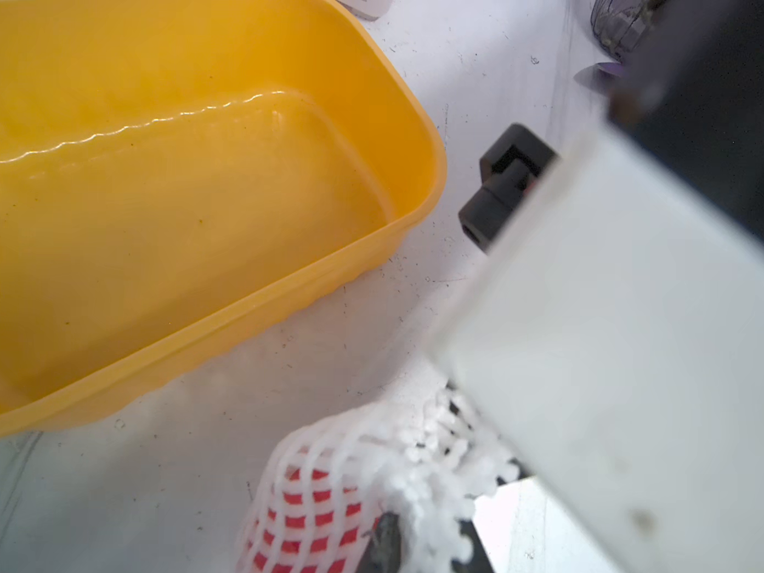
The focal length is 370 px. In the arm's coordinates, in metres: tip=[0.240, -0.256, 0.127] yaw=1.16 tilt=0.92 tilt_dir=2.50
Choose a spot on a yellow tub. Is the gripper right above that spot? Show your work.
Yellow tub: pixel (174, 163)
Spot straight below the gripper: (430, 533)
Error right in the picture ~ -0.126 m
Error up in the picture ~ 0.175 m
Picture right, in the arm's axes = (cos(yaw), sin(yaw)) = (cos(1.16), sin(1.16)) = (0.399, 0.917)
Picture up, in the arm's axes = (-sin(yaw), cos(yaw)) = (-0.917, 0.399)
Move = error right * picture right + error up * picture up = -0.126 * (0.399, 0.917) + 0.175 * (-0.917, 0.399) = (-0.211, -0.046) m
Goal = tip + move = (0.240, -0.256) + (-0.211, -0.046) = (0.029, -0.302) m
Length of the move = sqrt((-0.211)**2 + (-0.046)**2) = 0.216 m
Lined up (within 0.02 m)? 0.216 >= 0.02, so no
